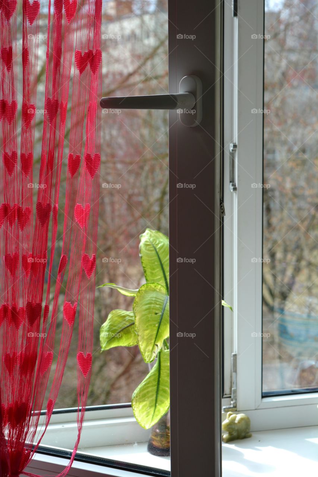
Query: gripper aperture needed for the ceramic rabbit figurine near column 236, row 427?
Result: 5.9 cm.
Query: need distance the metal hinge hardware near column 234, row 386 to the ceramic rabbit figurine near column 236, row 427
Result: 7.3 cm.
Query: Measure how far the metal door lever near column 166, row 101 and the green leafed plant near column 146, row 328 are from each other.
Result: 35.6 cm.
